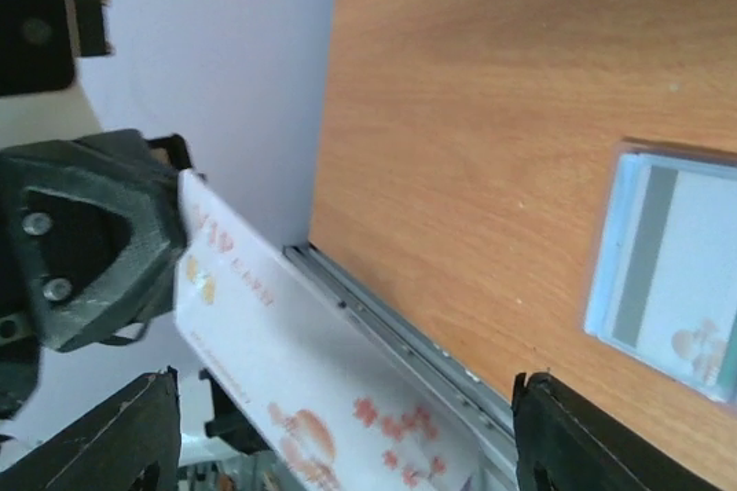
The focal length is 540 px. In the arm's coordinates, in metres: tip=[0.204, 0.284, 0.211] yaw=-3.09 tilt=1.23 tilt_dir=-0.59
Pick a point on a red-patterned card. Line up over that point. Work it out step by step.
Red-patterned card: at (384, 457)
Where the gripper would land: (367, 399)
Gap right in the image ≈ -0.001 m
Gap up in the image ≈ -0.011 m
Image right, in the arm's axes = (cos(yaw), sin(yaw)) = (cos(-3.09), sin(-3.09)) = (-0.999, -0.052)
Image up, in the arm's axes = (-sin(yaw), cos(yaw)) = (0.052, -0.999)
Move = gap right × image right + gap up × image up = -0.001 × (-0.999, -0.052) + (-0.011) × (0.052, -0.999) = (0.000, 0.011) m
New position = tip + move = (0.204, 0.284) + (0.000, 0.011) = (0.204, 0.295) m
Distance to move = √(0.000² + 0.011²) = 0.011 m
Lined up to begin with (within 0.02 m)? 0.011 < 0.02, so yes
